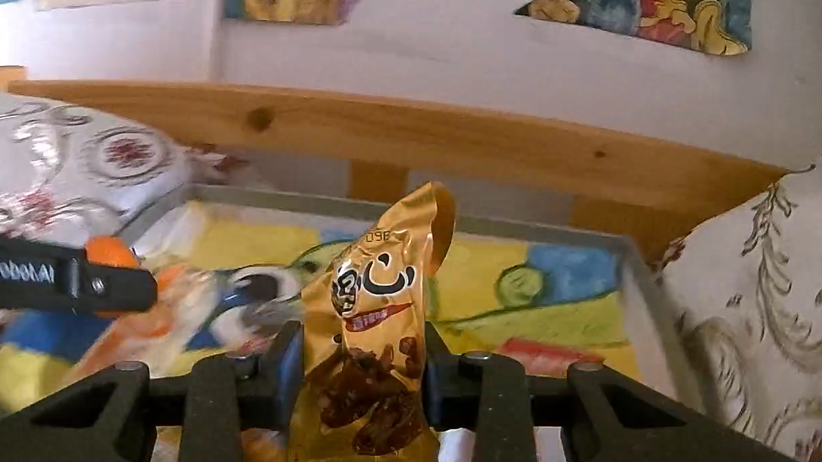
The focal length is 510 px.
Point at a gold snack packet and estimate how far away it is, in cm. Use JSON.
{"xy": [358, 416], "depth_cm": 11.6}
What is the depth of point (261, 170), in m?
0.448
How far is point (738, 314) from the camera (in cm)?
21.9
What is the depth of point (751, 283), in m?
0.228
